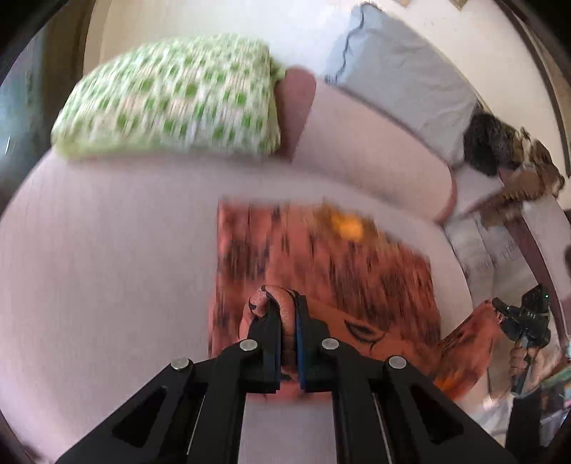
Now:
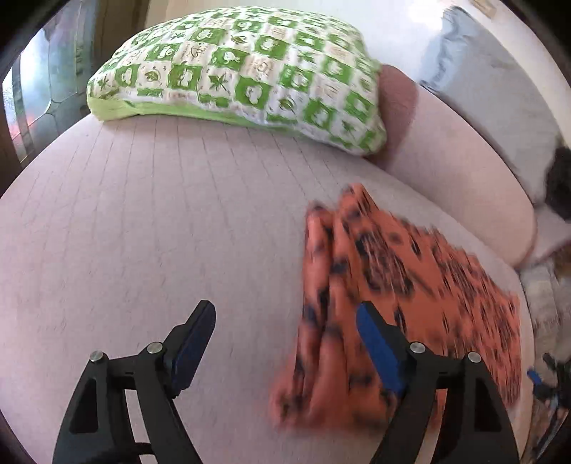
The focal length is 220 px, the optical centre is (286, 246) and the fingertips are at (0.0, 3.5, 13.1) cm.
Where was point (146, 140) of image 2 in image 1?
[104, 174]
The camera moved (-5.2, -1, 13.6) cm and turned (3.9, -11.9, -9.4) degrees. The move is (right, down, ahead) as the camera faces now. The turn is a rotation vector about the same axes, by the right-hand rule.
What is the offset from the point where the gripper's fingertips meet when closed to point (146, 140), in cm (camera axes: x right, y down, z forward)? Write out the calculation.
Match in image 1: (104, 174)
Lens distortion: too large to triangulate
Depth ~ 21.2 cm
Right of the camera ~ -17.5 cm
Down from the camera ~ -13.2 cm
From the fingertips = (right, down, depth) - fingertips = (-17.5, -13.2, 21.2) - (0.0, 3.5, 13.1) = (-17.5, -16.7, 8.1) cm
Would the fingertips close on that exact spot? no
